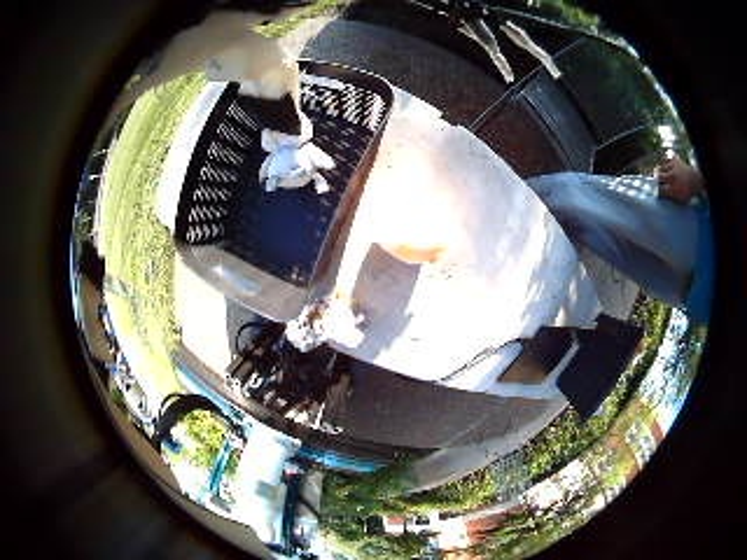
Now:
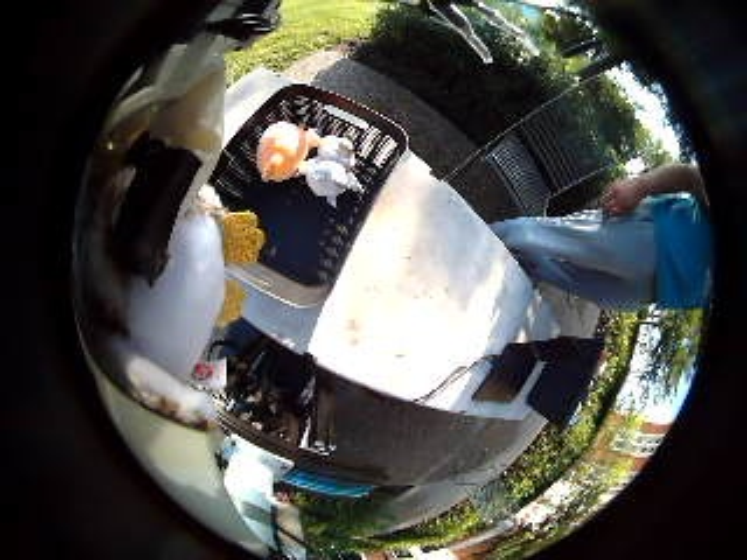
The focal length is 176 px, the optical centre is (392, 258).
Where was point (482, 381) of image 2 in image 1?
[509, 363]
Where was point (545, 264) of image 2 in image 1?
[593, 231]
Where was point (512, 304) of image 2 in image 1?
[552, 278]
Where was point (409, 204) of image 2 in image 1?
[416, 160]
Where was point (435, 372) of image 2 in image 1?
[457, 354]
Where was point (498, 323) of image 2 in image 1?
[534, 299]
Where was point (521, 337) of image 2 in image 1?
[559, 317]
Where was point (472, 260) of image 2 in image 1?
[503, 225]
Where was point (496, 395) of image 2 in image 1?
[524, 376]
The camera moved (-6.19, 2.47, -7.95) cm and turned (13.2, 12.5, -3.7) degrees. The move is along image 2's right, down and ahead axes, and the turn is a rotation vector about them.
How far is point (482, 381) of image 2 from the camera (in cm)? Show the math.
Match in image 1: (509, 363)
Lens distortion: too large to triangulate
Estimated depth ≈ 52.3 cm
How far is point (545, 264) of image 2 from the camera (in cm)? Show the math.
Match in image 1: (593, 231)
Lens distortion: too large to triangulate
Estimated depth ≈ 69.3 cm
